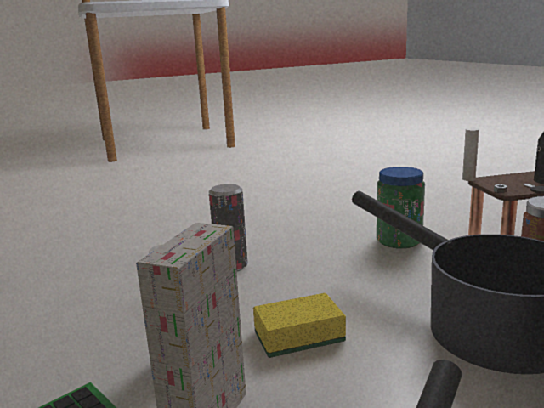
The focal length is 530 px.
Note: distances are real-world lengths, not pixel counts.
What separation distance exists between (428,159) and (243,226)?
0.807m

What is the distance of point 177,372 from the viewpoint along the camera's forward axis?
0.452 metres

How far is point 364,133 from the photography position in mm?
1842

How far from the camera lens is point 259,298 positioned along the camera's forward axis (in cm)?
75.5

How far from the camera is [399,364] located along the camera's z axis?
59.5cm

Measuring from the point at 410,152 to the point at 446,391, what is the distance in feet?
4.076

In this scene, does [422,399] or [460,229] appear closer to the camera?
[422,399]

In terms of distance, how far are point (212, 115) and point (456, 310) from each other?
1973 millimetres

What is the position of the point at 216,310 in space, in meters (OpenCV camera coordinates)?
(-0.051, 0.097, 0.480)

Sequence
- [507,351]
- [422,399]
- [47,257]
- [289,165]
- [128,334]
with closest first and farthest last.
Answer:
[422,399], [507,351], [128,334], [47,257], [289,165]

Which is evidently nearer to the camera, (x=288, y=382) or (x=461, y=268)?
(x=288, y=382)

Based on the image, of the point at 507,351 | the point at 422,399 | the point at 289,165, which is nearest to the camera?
the point at 422,399

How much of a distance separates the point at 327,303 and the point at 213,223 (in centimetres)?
24.4

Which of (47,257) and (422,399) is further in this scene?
(47,257)

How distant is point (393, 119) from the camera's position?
2084mm

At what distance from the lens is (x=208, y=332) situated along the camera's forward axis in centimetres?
46.9

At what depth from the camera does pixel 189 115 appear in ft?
8.073

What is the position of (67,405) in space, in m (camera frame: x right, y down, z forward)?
(-0.205, 0.202, 0.531)

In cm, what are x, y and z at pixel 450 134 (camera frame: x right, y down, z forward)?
(59.4, -23.0, 175.6)

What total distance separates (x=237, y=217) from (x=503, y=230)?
0.404 metres

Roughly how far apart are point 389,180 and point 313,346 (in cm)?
34.5

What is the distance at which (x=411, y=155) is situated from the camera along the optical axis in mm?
1517

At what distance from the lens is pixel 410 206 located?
0.867m
